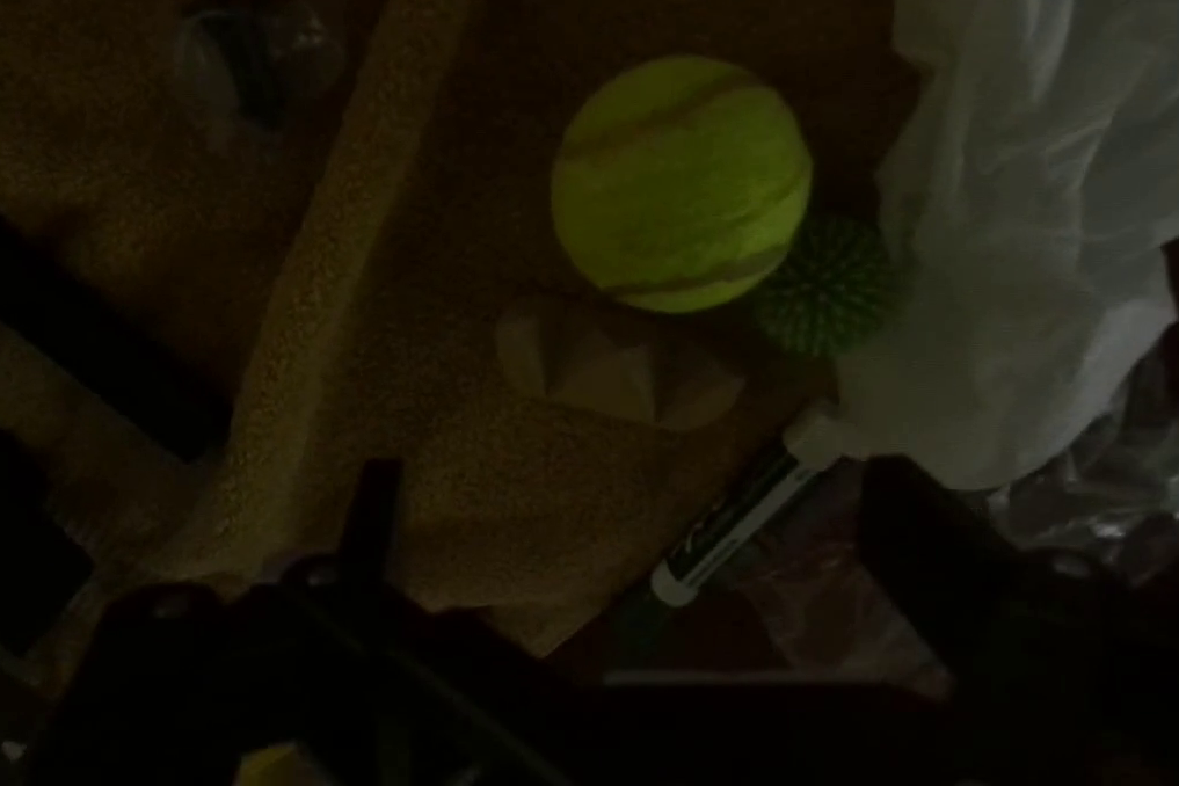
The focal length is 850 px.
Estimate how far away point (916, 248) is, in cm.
20.9
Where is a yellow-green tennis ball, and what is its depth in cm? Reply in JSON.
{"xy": [681, 183], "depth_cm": 18.8}
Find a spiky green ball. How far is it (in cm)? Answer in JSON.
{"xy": [825, 288], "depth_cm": 22.5}
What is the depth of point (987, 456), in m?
0.218
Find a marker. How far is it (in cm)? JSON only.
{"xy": [750, 507], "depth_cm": 27.6}
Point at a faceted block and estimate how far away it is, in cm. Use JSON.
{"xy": [617, 363], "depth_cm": 24.9}
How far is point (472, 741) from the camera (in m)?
0.082
